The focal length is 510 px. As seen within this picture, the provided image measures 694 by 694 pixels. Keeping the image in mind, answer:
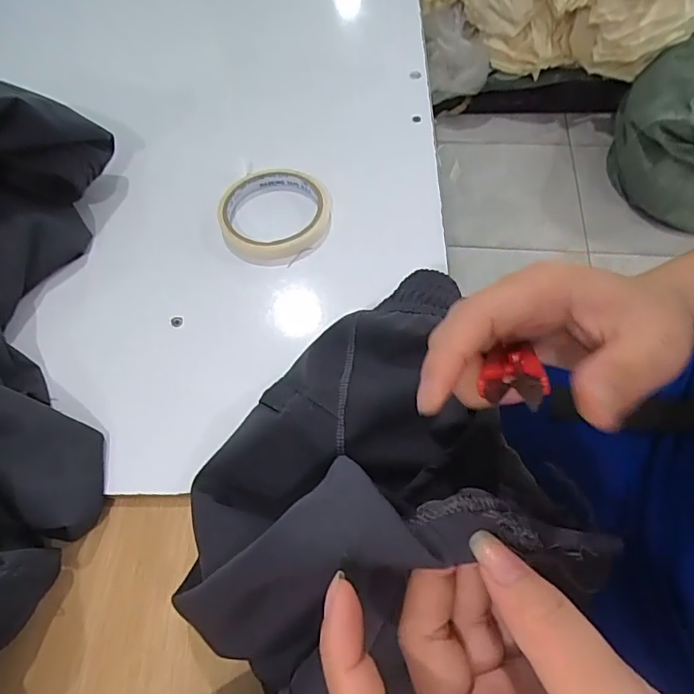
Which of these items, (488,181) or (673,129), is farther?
(488,181)

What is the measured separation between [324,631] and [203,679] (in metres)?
0.185

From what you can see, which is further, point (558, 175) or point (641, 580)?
point (558, 175)

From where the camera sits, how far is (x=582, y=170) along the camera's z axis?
4.831 feet

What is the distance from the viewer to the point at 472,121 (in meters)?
1.571

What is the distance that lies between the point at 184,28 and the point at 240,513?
1115 millimetres

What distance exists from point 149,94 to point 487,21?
0.921 metres

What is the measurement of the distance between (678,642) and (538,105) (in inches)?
63.16

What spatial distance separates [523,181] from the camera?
1.483m

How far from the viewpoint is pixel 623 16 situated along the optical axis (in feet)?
4.115

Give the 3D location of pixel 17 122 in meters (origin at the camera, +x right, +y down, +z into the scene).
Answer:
(-0.246, -0.167, 0.379)

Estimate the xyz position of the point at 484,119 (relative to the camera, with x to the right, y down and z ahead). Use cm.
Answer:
(42.4, -70.0, 156.2)

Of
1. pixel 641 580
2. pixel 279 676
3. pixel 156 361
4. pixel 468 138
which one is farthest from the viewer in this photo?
pixel 468 138

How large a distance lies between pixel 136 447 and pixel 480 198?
1338 mm

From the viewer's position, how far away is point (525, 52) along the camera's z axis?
141.5cm

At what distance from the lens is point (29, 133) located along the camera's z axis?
38.6 cm

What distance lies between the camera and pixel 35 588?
0.296 metres

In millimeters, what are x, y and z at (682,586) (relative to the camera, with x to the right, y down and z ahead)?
(190, 135, 287)

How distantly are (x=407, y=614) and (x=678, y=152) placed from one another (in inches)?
55.38

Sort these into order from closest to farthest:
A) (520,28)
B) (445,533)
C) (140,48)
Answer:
(445,533) < (140,48) < (520,28)

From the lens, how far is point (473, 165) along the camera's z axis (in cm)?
154.7

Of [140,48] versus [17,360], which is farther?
[140,48]

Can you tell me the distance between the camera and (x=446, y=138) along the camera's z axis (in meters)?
1.558
